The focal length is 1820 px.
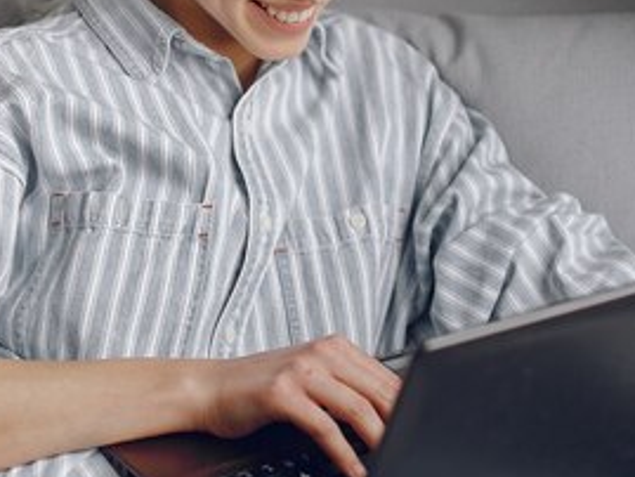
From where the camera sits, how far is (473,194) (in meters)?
1.45

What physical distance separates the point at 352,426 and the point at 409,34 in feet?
1.71

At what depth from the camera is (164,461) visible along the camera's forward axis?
4.02ft

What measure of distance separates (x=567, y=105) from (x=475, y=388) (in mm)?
681

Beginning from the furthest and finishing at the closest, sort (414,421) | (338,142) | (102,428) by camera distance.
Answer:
(338,142) > (102,428) > (414,421)

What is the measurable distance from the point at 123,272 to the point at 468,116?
342 mm

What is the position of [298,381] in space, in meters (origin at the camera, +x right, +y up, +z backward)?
(-0.01, -0.09, -1.20)

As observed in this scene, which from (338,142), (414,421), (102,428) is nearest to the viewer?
(414,421)

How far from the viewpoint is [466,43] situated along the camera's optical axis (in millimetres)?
1600

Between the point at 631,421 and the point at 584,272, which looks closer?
the point at 631,421

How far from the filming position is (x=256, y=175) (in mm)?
1422

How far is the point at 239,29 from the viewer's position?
1.37 metres

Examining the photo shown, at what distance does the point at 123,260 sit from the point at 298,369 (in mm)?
225

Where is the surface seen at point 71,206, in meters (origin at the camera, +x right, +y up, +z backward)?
(-0.19, 0.02, -1.38)

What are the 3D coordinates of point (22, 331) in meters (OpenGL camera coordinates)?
(-0.22, -0.07, -1.38)

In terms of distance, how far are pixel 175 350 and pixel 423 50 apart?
39 cm

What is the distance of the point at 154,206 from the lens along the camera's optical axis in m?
1.39

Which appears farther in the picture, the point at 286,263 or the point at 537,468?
the point at 286,263

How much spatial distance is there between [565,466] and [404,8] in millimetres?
767

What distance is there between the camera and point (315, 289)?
142 cm

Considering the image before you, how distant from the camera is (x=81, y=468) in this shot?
4.10 feet

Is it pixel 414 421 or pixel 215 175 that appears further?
pixel 215 175

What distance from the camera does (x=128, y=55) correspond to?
1413 mm
